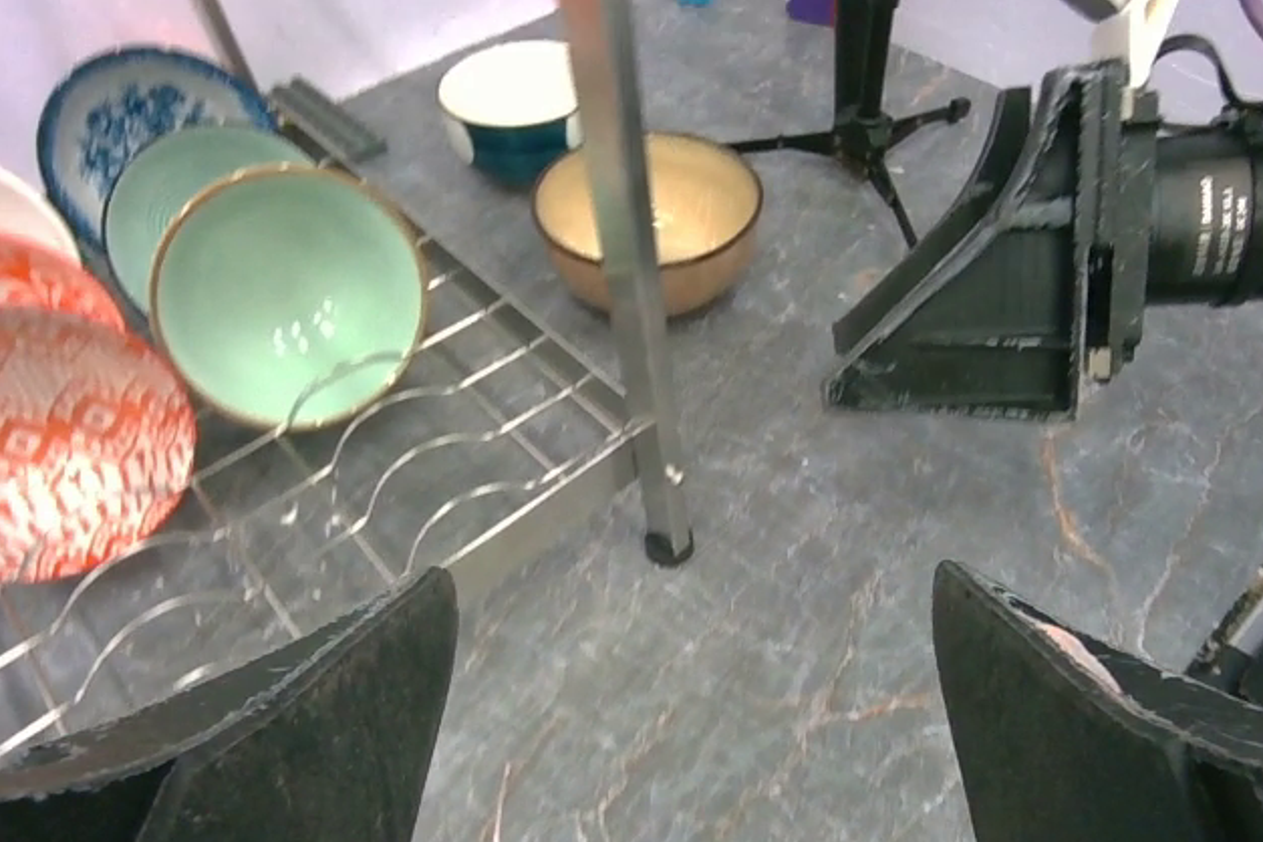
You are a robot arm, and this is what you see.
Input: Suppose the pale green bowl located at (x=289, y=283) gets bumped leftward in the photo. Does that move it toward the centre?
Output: No
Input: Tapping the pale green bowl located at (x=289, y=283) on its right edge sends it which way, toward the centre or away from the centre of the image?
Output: Away from the centre
